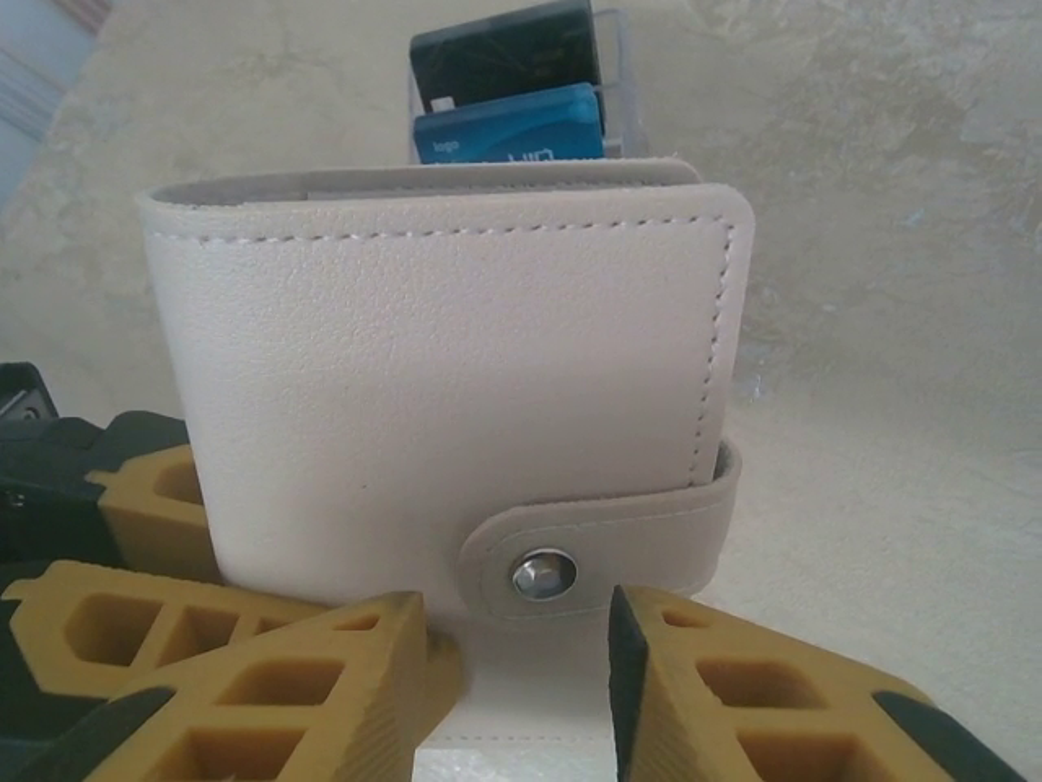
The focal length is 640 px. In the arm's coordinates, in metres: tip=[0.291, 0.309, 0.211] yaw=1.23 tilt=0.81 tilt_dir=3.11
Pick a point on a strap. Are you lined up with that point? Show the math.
Strap: at (603, 546)
Going straight down, the gripper lands at: (521, 618)
Gap right in the picture: about 0.012 m
Gap up in the picture: about 0.010 m
Picture right, in the arm's axes = (cos(yaw), sin(yaw)) = (cos(1.23), sin(1.23)) = (0.334, 0.942)
Picture up, in the arm's axes = (-sin(yaw), cos(yaw)) = (-0.942, 0.334)
Move = gap right * picture right + gap up * picture up = 0.012 * (0.334, 0.942) + 0.010 * (-0.942, 0.334) = (-0.005, 0.015) m
Goal = tip + move = (0.291, 0.309) + (-0.005, 0.015) = (0.286, 0.324) m
Length of the move = sqrt((-0.005)^2 + 0.015^2) = 0.016 m
Lined up (within 0.02 m)? 0.016 < 0.02, so yes
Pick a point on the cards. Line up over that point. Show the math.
Cards: at (508, 98)
Going straight down, the gripper lands at: (521, 618)
Gap right in the picture: about -0.048 m
Gap up in the picture: about 0.211 m
Picture right, in the arm's axes = (cos(yaw), sin(yaw)) = (cos(1.23), sin(1.23)) = (0.334, 0.942)
Picture up, in the arm's axes = (-sin(yaw), cos(yaw)) = (-0.942, 0.334)
Move = gap right * picture right + gap up * picture up = -0.048 * (0.334, 0.942) + 0.211 * (-0.942, 0.334) = (-0.215, 0.025) m
Goal = tip + move = (0.291, 0.309) + (-0.215, 0.025) = (0.076, 0.334) m
Length of the move = sqrt((-0.215)^2 + 0.025^2) = 0.216 m
Lined up to begin with (within 0.02 m)? 0.216 >= 0.02, so no
